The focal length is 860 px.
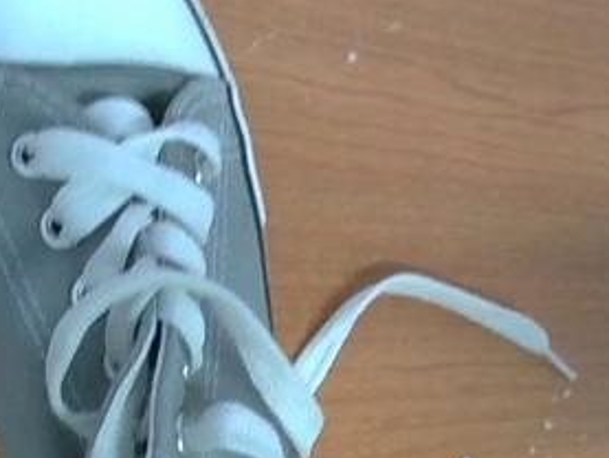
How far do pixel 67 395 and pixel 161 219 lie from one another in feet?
0.138

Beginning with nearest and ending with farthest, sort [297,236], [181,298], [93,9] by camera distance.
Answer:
[181,298] < [93,9] < [297,236]

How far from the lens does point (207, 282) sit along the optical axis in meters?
0.177

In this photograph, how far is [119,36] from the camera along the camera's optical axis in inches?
8.01

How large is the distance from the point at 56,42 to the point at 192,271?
0.201 feet

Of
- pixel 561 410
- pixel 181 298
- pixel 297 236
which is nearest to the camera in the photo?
pixel 181 298

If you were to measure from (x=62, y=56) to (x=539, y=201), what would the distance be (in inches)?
7.67

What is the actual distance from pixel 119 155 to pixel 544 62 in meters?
0.218

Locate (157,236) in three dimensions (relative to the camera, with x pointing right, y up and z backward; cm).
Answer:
(-3.1, -0.2, -18.1)

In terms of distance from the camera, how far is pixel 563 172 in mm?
335

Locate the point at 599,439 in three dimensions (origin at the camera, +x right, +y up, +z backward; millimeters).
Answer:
(107, -76, -309)

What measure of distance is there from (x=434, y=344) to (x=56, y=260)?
141 millimetres

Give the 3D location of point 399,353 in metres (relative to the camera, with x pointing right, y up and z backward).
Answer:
(0.030, -0.040, -0.273)

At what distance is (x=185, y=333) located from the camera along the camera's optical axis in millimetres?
174

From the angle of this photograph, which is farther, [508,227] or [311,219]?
[508,227]

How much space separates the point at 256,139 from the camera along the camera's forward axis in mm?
266

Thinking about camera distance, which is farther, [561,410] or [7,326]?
[561,410]

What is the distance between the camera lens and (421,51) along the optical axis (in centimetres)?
31.2

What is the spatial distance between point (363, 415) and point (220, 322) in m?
0.092

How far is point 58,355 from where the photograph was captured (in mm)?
169

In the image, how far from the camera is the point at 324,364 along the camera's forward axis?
25.3 cm

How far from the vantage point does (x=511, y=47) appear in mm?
338

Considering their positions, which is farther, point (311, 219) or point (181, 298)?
point (311, 219)
